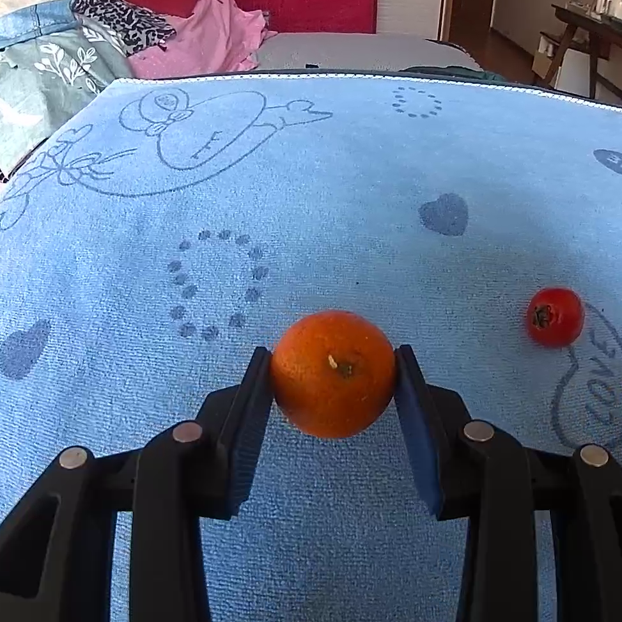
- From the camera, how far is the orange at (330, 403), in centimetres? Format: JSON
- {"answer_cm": 10.1}
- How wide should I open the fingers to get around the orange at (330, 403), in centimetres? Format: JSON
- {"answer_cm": 3.6}
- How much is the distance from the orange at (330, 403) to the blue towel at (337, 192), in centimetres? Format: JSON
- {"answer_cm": 14.9}
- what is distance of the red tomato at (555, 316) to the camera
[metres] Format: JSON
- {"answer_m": 0.150}
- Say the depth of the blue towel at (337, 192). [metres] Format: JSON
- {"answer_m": 0.228}
